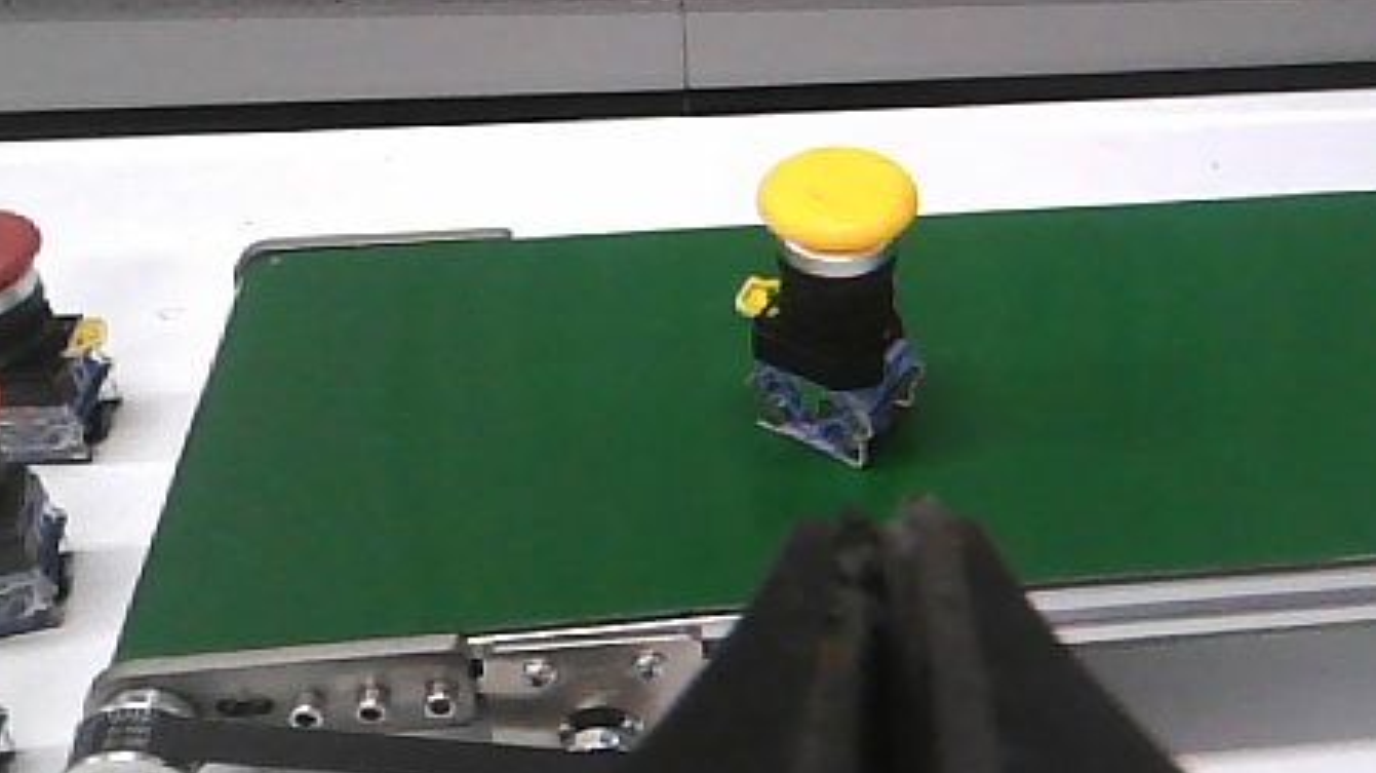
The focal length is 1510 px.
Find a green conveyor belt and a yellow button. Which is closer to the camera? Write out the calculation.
Green conveyor belt: at (478, 432), depth ~ 38.9 cm
Yellow button: at (838, 201), depth ~ 34.2 cm
Compare the depths: 34.2 < 38.9
Closer to the camera: yellow button
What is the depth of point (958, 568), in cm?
9.8
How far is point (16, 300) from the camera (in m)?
0.44
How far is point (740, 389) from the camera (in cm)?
40.3
